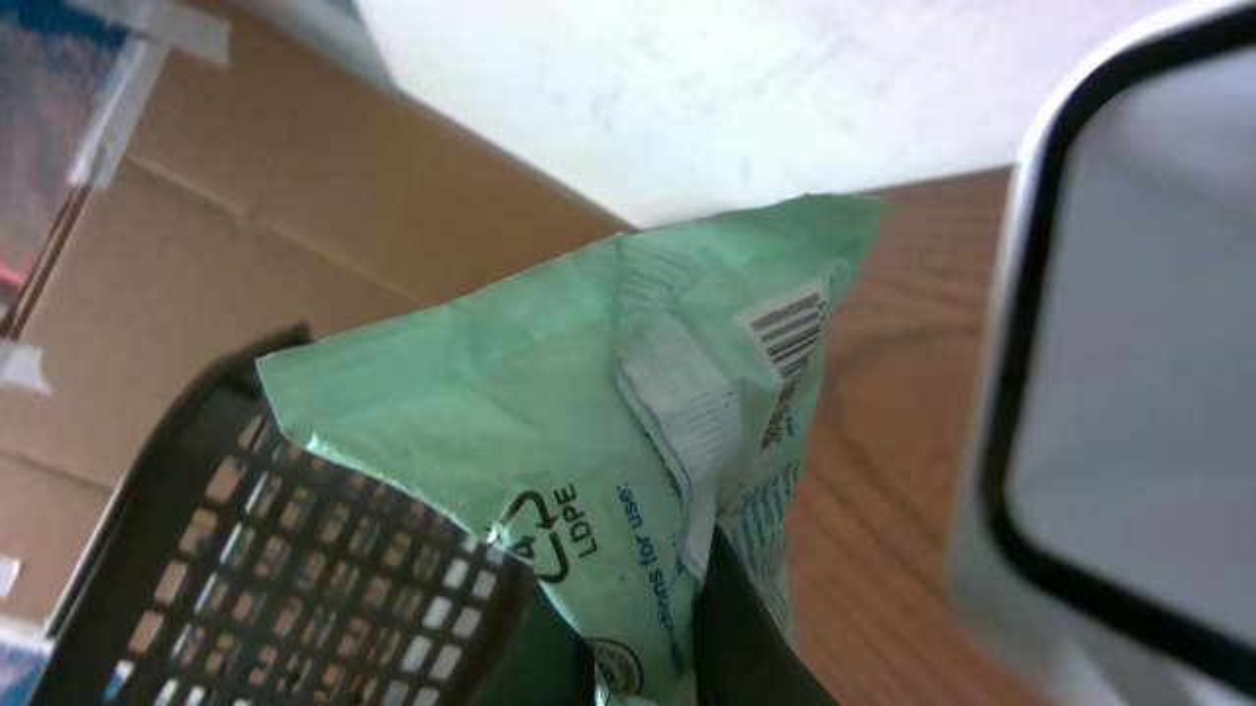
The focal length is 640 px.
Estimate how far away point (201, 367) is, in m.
0.777
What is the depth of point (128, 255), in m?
0.746
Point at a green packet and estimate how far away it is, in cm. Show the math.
Position in the image: (581, 404)
Opposite edges: (559, 259), (692, 641)
Size in the image = √((692 − 559)² + (641 − 259)²) = 404 px
Actual size ≈ 4.8 cm
Distance from the camera = focal length × actual size / size in the image = 640 × 4.8 / 404 = 7.6 cm
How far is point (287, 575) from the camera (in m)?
0.418
